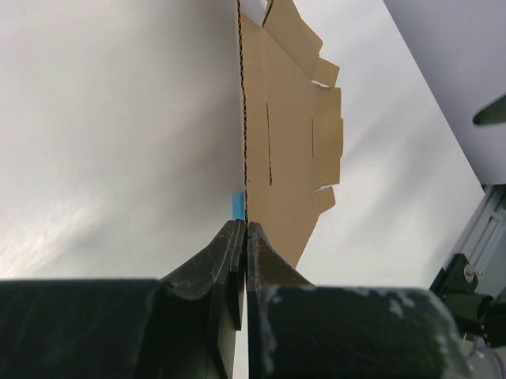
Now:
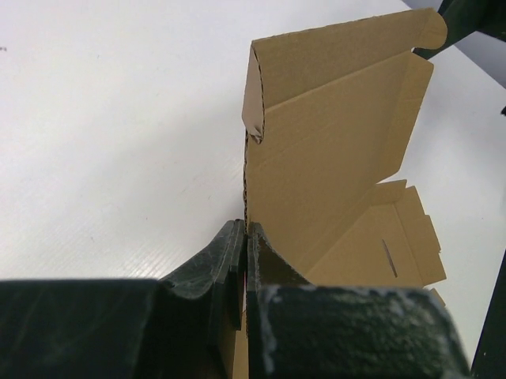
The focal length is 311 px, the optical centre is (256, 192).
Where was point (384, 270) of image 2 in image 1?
hidden
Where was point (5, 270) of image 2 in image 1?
out of view
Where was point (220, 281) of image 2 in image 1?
on the gripper
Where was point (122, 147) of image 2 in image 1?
[31, 142]
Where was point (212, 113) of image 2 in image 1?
[157, 120]
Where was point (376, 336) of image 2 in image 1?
on the gripper
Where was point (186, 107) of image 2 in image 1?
[127, 107]
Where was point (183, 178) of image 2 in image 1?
[101, 194]
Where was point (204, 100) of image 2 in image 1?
[151, 103]
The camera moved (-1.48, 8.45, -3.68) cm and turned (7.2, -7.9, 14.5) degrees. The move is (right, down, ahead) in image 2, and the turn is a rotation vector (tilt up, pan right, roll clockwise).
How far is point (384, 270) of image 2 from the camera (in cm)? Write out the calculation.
Match in image 1: hidden, so can't triangulate
Depth by eye ≈ 35.6 cm
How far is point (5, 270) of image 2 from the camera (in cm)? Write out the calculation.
Match in image 1: out of view, so can't triangulate
Depth by eye ≈ 26.1 cm
